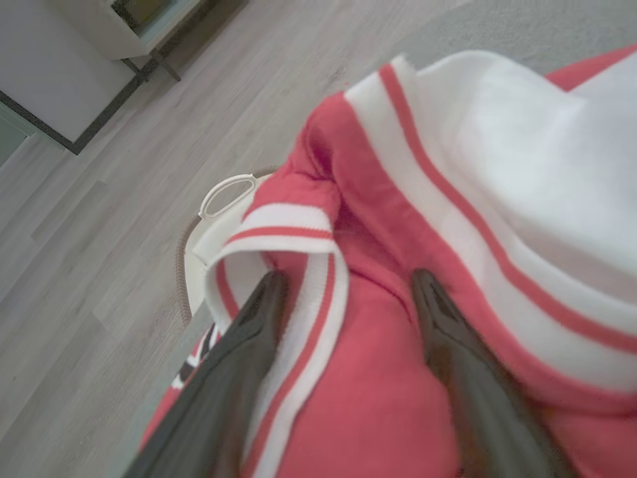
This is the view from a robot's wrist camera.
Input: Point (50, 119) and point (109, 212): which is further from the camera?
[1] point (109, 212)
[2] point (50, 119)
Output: 2
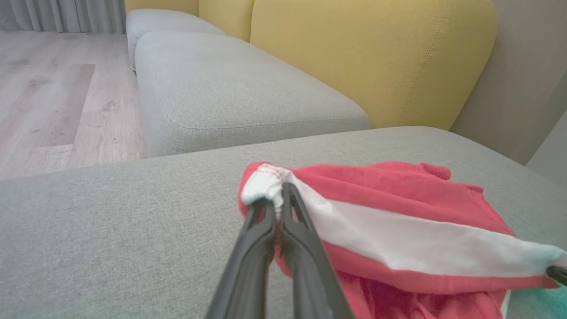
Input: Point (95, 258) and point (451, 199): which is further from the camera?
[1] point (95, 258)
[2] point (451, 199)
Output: 2
